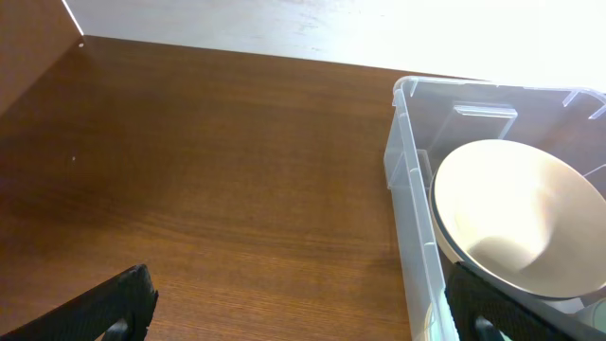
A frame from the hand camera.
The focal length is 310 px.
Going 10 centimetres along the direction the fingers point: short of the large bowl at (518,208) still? yes
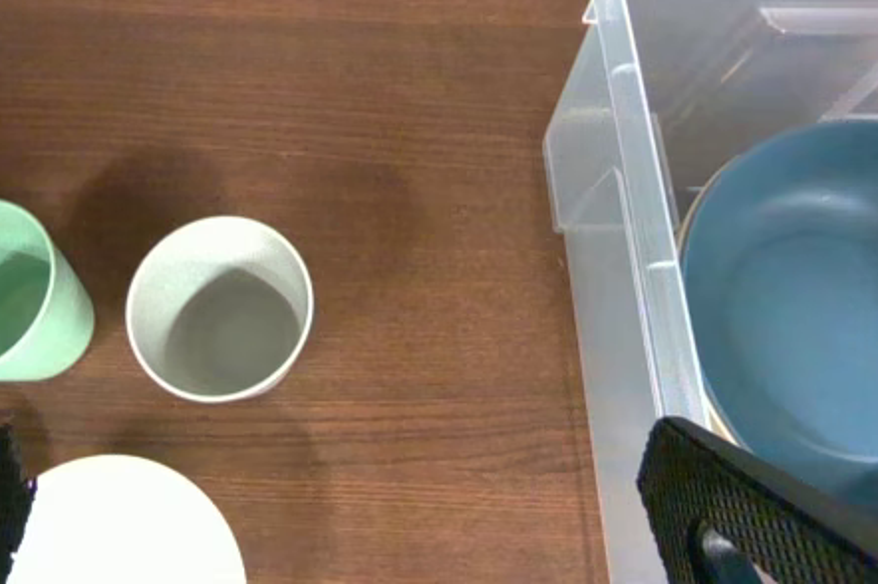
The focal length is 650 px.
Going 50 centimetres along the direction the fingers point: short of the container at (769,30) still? no
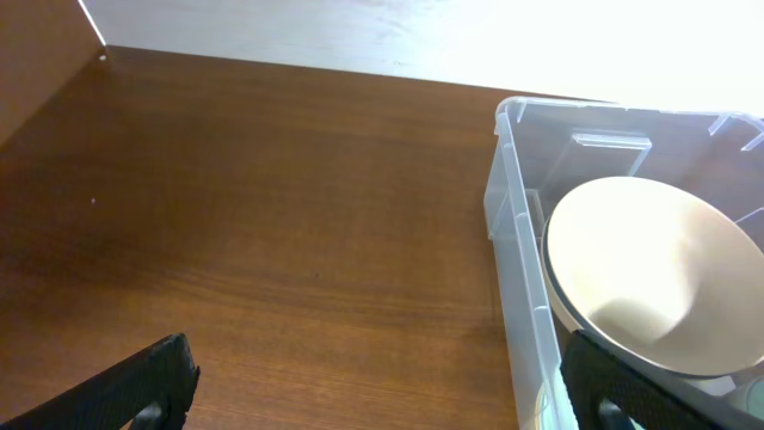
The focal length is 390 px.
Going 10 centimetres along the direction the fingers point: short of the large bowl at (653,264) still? yes
